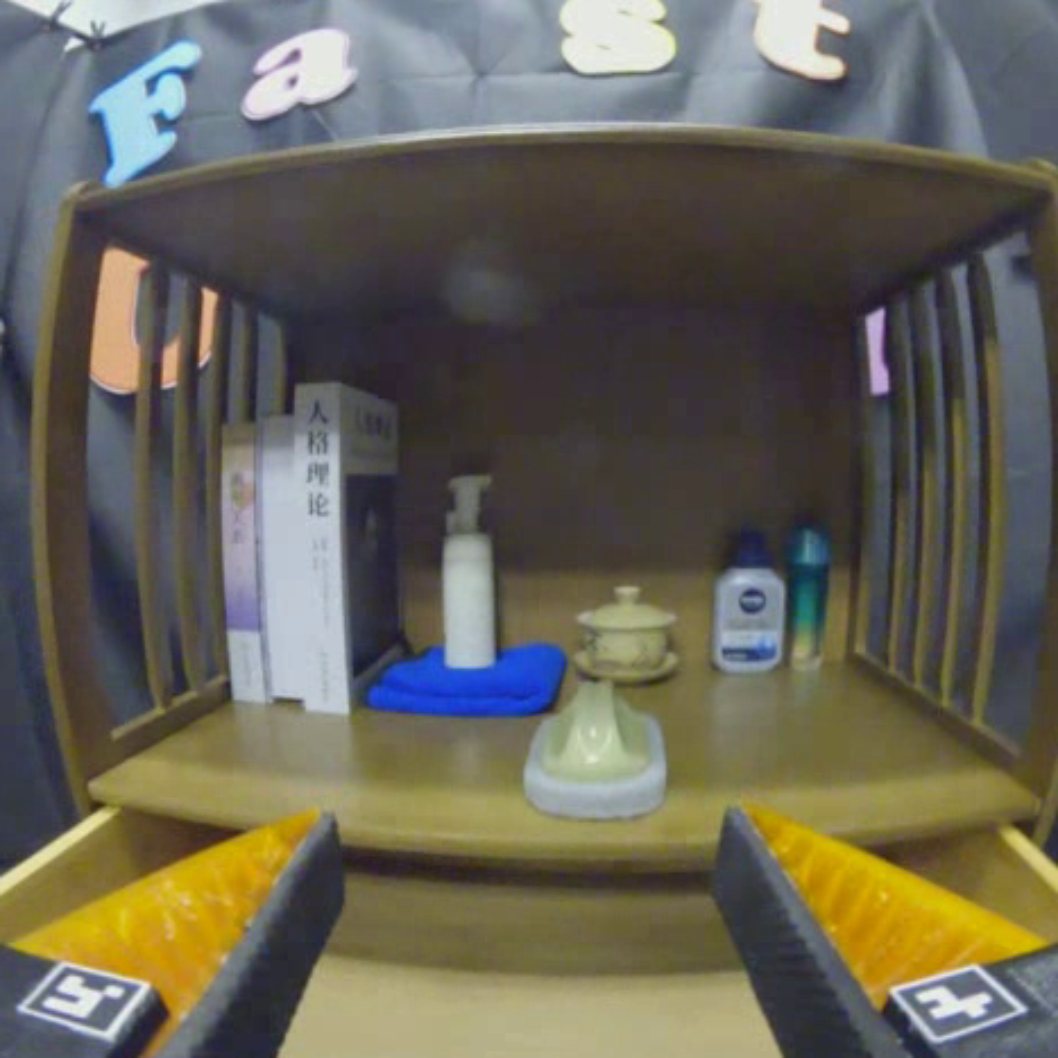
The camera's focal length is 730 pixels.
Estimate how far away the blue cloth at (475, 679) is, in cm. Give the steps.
Actual span ≈ 14.2 cm
Edges: (377, 679), (560, 679)
Span in the image = 560 − 377 = 183 px
Depth = focal length × actual span ÷ span in the image = 730 × 14.2 ÷ 183 = 56.6 cm
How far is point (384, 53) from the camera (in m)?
0.77
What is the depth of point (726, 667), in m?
0.62
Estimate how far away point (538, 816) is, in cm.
35.0
